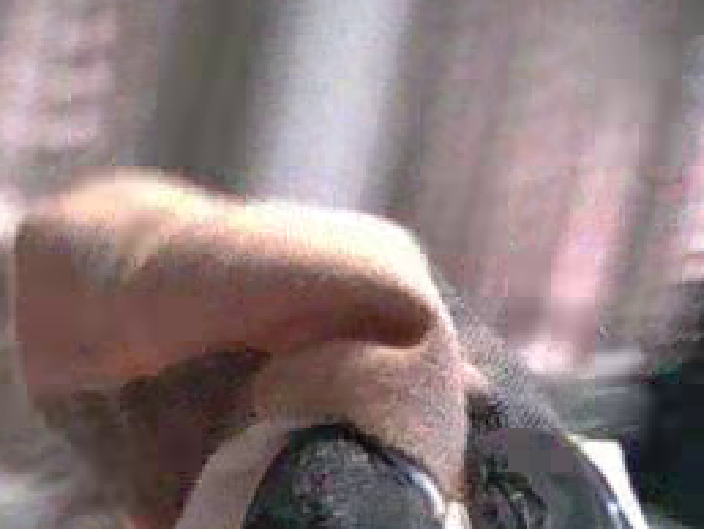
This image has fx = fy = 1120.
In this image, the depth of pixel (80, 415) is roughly 4.5 in.
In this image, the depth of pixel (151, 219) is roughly 4.1 in.
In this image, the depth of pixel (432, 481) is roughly 3.2 in.
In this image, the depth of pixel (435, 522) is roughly 3.0 in.
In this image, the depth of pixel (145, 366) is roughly 4.1 in.
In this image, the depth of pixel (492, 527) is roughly 3.1 in.
